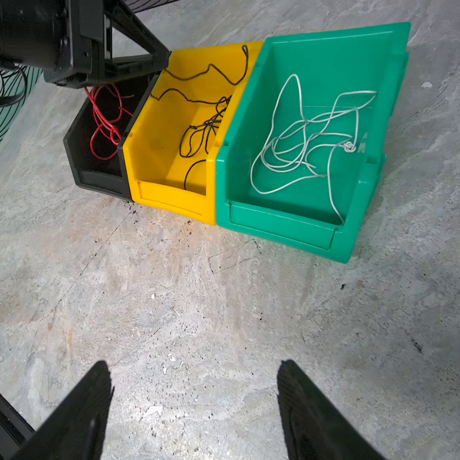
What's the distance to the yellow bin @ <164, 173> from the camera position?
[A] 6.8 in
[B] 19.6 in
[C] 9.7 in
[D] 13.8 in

D

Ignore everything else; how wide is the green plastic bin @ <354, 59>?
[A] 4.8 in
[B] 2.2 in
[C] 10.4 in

A

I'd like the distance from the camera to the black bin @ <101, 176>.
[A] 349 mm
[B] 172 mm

A

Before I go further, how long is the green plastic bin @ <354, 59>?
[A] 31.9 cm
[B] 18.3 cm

B

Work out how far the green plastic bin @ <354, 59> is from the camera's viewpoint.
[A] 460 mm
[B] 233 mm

B

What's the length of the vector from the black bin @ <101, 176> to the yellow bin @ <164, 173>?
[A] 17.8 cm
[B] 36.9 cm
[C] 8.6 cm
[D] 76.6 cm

C

